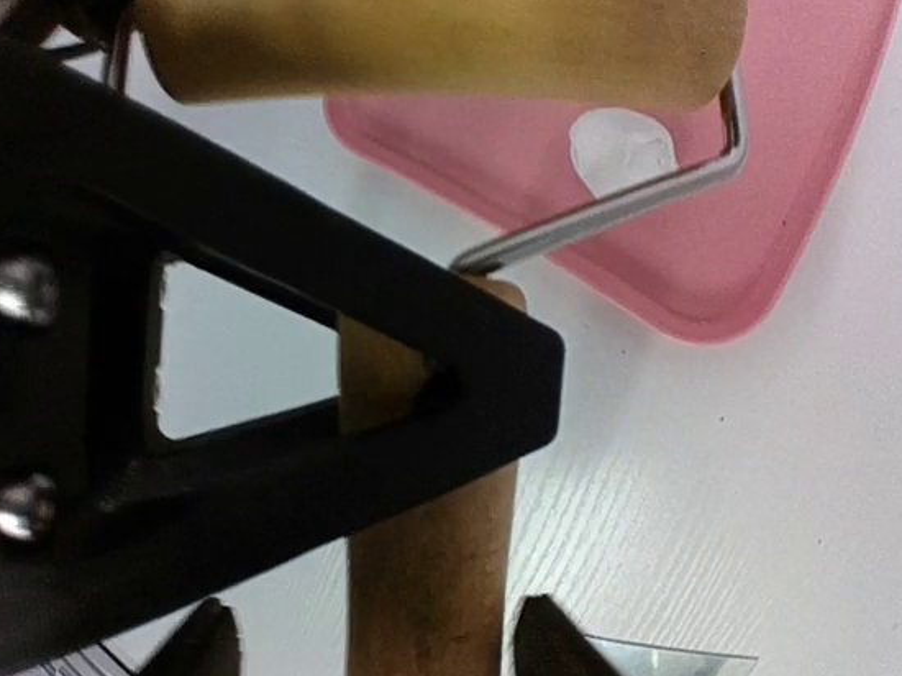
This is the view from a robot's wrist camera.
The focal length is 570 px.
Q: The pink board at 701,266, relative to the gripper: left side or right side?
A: My answer: right.
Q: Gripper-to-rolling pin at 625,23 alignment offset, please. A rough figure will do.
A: I'd say 35 mm to the right and 99 mm up.
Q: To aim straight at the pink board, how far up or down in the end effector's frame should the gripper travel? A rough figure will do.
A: 24 mm up relative to the gripper axis.
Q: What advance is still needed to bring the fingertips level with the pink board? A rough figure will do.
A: Still 128 mm.
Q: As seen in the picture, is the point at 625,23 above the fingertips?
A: Yes.
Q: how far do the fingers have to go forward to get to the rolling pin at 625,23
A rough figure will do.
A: About 25 mm.
